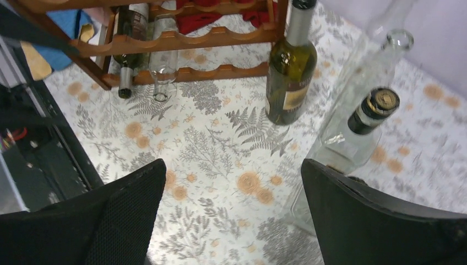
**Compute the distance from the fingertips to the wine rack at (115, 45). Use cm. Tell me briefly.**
42.9 cm away.

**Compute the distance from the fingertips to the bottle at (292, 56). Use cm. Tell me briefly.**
23.9 cm away.

